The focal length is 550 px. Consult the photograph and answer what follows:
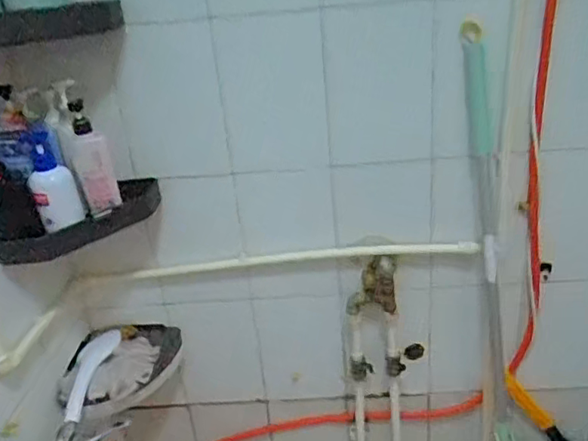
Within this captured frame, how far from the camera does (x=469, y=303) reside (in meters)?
1.192

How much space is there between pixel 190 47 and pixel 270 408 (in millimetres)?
862

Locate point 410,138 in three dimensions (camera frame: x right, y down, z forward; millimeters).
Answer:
(220, -154, 1037)

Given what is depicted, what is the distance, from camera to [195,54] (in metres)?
1.021

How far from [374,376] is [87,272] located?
0.680 metres

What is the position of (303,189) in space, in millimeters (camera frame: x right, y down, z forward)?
(22, -67, 1216)

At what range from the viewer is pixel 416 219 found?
52.06 inches

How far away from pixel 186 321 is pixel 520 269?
74.1 cm

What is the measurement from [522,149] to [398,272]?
1.362 ft

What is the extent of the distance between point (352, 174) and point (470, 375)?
55.5 centimetres

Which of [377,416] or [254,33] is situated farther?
[377,416]

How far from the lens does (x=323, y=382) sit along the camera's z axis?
4.295 feet

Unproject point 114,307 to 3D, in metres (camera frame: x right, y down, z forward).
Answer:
(-0.395, 0.192, 1.215)

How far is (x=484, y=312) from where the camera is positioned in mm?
1213

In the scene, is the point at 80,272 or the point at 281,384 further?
the point at 281,384

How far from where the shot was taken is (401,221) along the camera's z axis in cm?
131.4

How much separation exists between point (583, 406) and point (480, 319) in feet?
1.218

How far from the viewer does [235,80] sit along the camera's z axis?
1085mm

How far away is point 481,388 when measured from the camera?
1.307 meters

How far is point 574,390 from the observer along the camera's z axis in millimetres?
1310

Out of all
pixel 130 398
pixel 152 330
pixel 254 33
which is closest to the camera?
pixel 254 33

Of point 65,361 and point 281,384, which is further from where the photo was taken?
point 281,384

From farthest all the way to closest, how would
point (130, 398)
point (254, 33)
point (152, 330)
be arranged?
point (152, 330) > point (130, 398) > point (254, 33)
